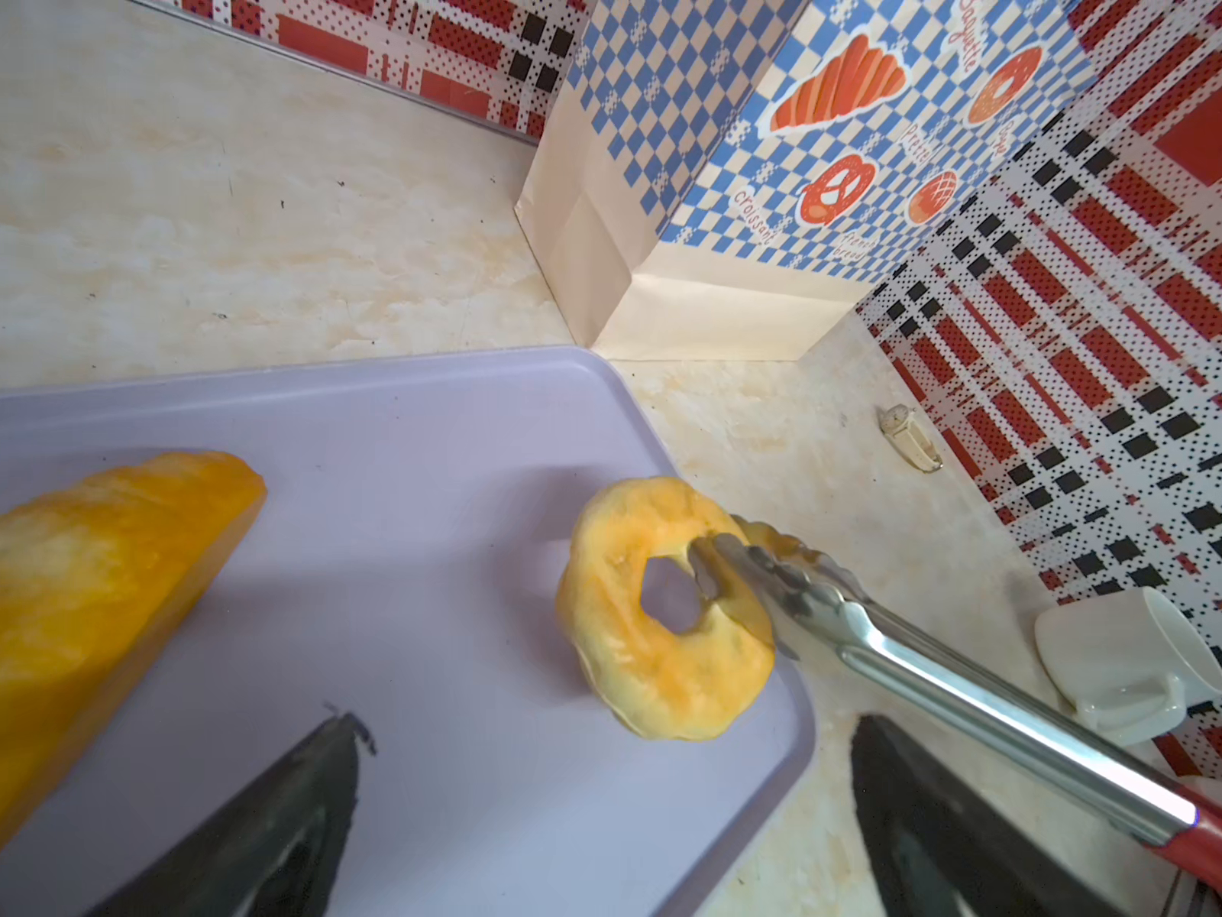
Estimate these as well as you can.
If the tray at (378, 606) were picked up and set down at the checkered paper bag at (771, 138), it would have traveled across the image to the right.
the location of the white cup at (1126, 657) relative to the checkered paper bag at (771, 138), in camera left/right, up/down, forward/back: 326 mm to the right, 304 mm down and 138 mm forward
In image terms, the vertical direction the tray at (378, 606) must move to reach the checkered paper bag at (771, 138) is up.
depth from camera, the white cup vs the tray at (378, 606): farther
